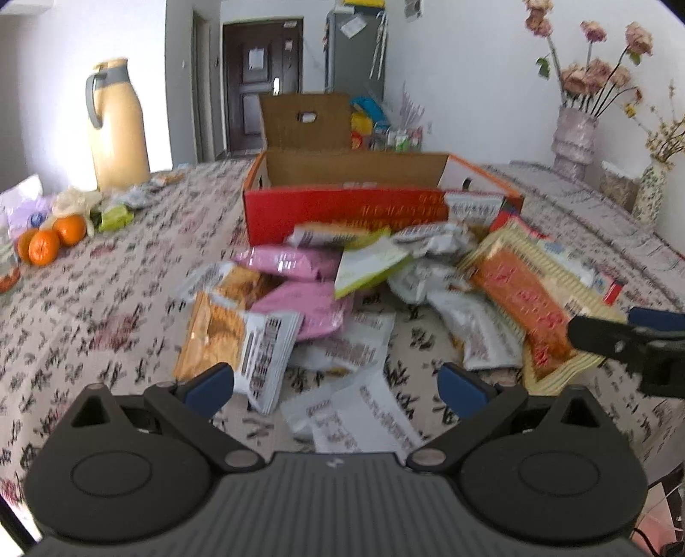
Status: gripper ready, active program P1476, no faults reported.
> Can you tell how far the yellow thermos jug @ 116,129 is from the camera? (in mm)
493
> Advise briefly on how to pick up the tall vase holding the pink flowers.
Grip the body gently, keep it upright.
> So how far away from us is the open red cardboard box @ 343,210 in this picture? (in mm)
316
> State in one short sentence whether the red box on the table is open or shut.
The red box is open.
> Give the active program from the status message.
P1476
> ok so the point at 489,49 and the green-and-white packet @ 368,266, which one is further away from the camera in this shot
point at 489,49
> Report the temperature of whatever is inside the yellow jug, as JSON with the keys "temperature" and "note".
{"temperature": null, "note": "The temperature of the contents can't be told from a photo."}
